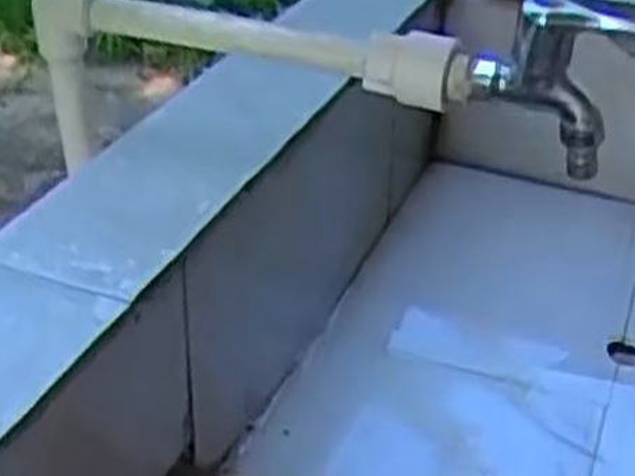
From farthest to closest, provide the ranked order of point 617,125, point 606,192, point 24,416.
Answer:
point 606,192 > point 617,125 > point 24,416

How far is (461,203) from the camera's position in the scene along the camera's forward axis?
1.005m

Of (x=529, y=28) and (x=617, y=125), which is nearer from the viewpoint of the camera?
(x=529, y=28)

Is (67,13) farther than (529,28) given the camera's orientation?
Yes

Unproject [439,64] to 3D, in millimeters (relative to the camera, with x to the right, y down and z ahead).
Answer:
(58, -83, 523)

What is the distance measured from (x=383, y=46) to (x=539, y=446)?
76.2cm

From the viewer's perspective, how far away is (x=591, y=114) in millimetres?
532

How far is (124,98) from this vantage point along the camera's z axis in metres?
2.492

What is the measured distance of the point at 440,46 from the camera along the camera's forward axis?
0.528 metres

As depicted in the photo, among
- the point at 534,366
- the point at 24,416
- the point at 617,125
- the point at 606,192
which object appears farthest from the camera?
the point at 534,366

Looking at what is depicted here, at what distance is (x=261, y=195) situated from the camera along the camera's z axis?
0.994 metres

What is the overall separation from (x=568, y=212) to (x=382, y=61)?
521 mm

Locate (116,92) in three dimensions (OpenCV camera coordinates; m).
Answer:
(-0.449, -0.325, 2.472)

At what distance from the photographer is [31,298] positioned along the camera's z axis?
503 mm

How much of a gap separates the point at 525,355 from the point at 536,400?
0.071m

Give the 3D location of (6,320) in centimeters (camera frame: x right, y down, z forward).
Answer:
(-13.9, 3.7, 49.6)

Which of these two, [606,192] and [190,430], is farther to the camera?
[606,192]

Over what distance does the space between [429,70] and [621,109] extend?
33.6cm

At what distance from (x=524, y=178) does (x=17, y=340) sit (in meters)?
0.579

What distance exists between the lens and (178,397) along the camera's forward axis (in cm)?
60.2

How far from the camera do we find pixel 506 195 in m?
0.995

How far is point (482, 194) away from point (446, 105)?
0.445 m

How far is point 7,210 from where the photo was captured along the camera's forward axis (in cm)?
220.9
